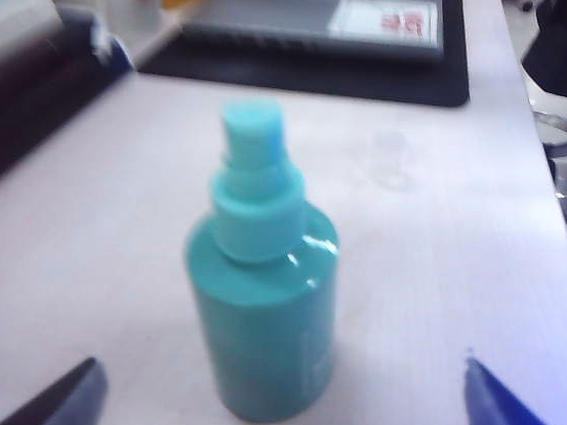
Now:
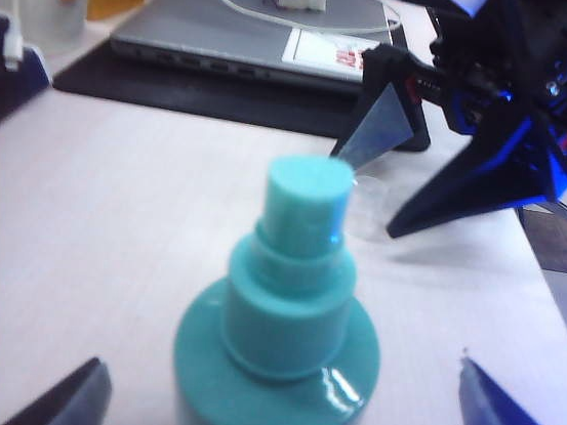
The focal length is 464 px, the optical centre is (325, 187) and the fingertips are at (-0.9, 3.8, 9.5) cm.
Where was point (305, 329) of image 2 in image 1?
[262, 223]
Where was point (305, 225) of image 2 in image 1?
[244, 146]
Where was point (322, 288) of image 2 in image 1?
[271, 194]
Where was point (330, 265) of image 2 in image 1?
[273, 176]
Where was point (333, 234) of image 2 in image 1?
[272, 154]
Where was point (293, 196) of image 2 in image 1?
[235, 127]
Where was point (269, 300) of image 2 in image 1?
[232, 204]
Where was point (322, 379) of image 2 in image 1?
[287, 265]
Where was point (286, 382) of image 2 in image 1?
[259, 266]
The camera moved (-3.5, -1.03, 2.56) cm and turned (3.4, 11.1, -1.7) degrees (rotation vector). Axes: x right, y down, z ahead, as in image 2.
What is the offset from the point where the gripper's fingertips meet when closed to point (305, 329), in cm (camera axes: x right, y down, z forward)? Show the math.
Same point in image 1: (262, 223)
Lens distortion: small
Without the rotation = (262, 223) rotated by (-3.4, -11.1, 1.7) degrees = (164, 250)
Parallax in x = 164 − 305 = -141 px
Pixels from centre = 164 − 325 = -161 px
Depth = (focal length × move right − pixels from centre × move ahead) / parallax = (464 × (-3.5) − (-161) × 2.56) / (-141) = (-1624 − (-412.16)) / (-141) = -1211.84 / (-141) = 8.6 cm
Right of the camera = (x − centre x) × depth / focal length = (305 − 325) × 8.6 / 464 = -0.4 cm
Down from the camera = (y − centre y) × depth / focal length = (329 − 187) × 8.6 / 464 = 2.6 cm
Offset = (right, down, depth) − fingertips = (-0.4, 2.6, 8.6) − (-0.9, 3.8, 9.5) = (0.5, -1.2, -0.9) cm
Between the fingers? maybe
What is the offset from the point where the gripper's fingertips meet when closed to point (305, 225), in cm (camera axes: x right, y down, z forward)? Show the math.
Same point in image 1: (244, 146)
Lens distortion: small
Without the rotation = (244, 146) rotated by (-3.4, -11.1, 1.7) degrees = (148, 168)
Parallax in x = 148 − 305 = -157 px
Pixels from centre = 148 − 325 = -177 px
Depth = (focal length × move right − pixels from centre × move ahead) / parallax = (464 × (-3.5) − (-177) × 2.56) / (-157) = (-1624 − (-453.12)) / (-157) = -1170.88 / (-157) = 7.5 cm
Right of the camera = (x − centre x) × depth / focal length = (305 − 325) × 7.5 / 464 = -0.3 cm
Down from the camera = (y − centre y) × depth / focal length = (225 − 187) × 7.5 / 464 = 0.6 cm
Offset = (right, down, depth) − fingertips = (-0.3, 0.6, 7.5) − (-0.9, 3.8, 9.5) = (0.6, -3.2, -2.0) cm
Between the fingers? no
